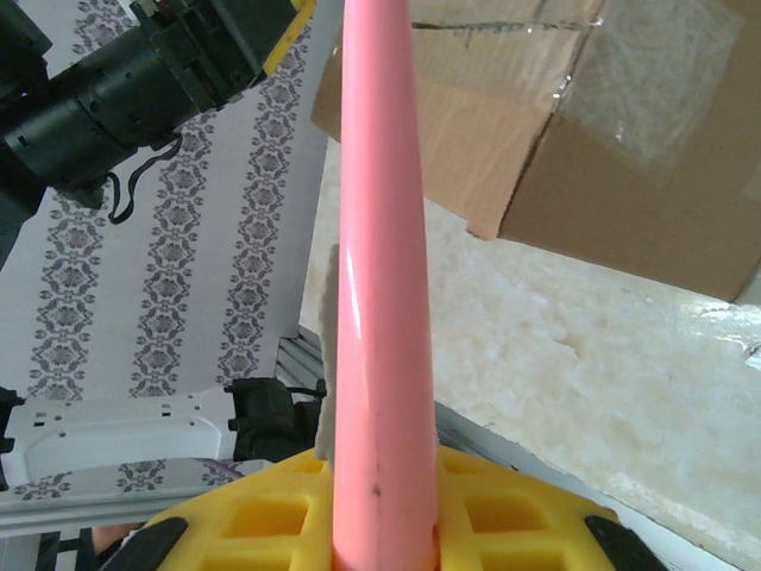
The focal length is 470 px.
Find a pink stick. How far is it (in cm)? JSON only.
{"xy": [387, 494], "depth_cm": 5.1}
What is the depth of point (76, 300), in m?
0.703
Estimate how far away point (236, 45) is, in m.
0.237
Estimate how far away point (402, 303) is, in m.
0.057
